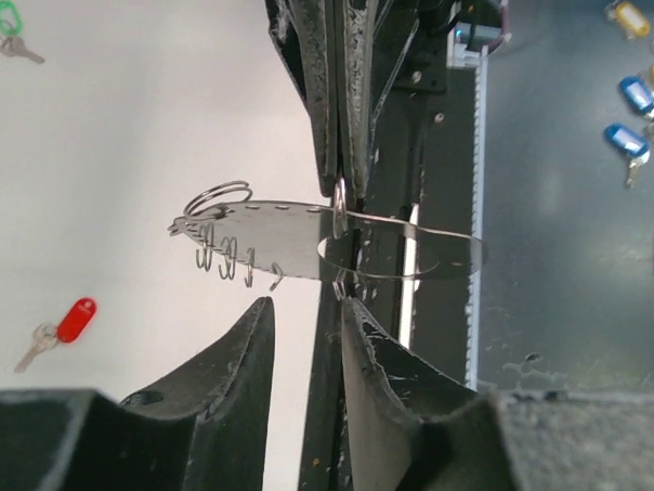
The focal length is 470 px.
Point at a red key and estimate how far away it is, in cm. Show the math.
Position in the image: (81, 312)
Edges: (61, 341), (91, 298)
Size in the image = √((91 - 61)² + (341 - 298)²) = 52 px
Actual size ≈ 5.0 cm
Distance = focal length · actual size / size in the image = 470 · 5.0 / 52 = 45.2 cm
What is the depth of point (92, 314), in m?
0.464
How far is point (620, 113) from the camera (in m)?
0.532
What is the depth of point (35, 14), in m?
0.537
